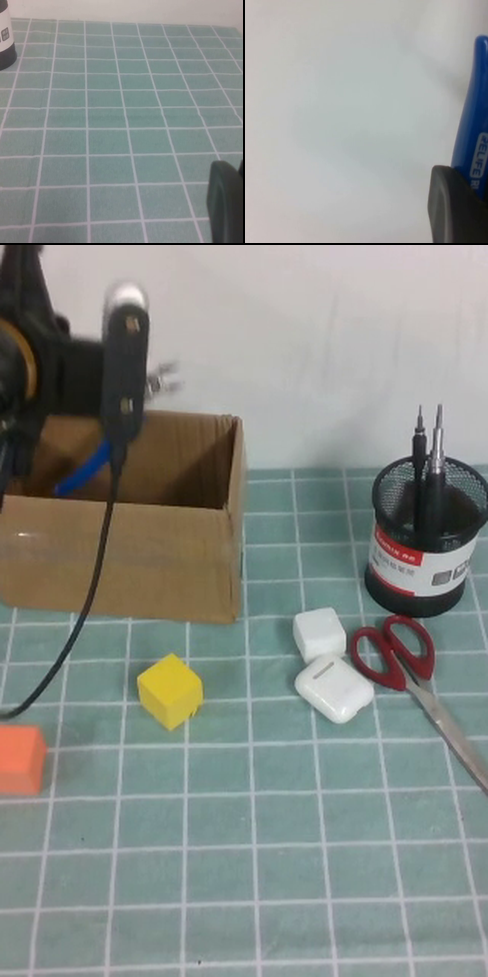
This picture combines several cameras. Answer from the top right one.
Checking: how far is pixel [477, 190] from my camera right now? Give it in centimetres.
11.0 cm.
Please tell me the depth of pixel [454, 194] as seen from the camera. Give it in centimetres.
8.9 cm.
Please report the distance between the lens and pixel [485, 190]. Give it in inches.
4.3 in.
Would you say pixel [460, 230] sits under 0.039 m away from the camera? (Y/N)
N.
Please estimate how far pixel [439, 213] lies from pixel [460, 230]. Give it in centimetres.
3.1 cm.
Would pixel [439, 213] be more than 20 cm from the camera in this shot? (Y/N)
N.
